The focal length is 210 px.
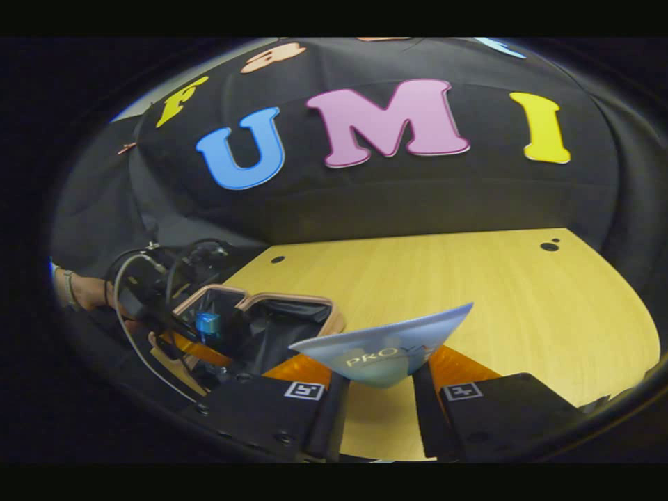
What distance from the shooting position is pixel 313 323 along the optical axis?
14.83 inches

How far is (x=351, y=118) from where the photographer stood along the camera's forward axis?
0.435m

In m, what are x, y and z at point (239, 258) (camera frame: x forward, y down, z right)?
(0.765, 0.027, -0.377)

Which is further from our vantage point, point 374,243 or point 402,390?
point 374,243

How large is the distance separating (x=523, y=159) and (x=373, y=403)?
0.721 meters

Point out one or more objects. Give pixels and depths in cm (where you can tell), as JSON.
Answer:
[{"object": "table", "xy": [488, 292], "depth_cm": 32.7}, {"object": "pale blue tube", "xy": [384, 348]}]

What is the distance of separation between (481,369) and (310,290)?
0.488 meters

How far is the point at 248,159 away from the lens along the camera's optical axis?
577 millimetres

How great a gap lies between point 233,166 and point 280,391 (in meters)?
0.715

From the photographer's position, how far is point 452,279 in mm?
401

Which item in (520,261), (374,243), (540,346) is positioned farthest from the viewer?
(374,243)

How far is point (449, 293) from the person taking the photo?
366 millimetres

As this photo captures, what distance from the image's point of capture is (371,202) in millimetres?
595

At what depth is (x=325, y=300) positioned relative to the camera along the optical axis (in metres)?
0.358

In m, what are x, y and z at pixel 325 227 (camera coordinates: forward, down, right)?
(0.703, -0.085, -0.028)

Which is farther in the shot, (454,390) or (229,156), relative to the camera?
(229,156)

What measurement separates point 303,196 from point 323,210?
0.084 metres

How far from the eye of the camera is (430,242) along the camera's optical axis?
1.863 ft
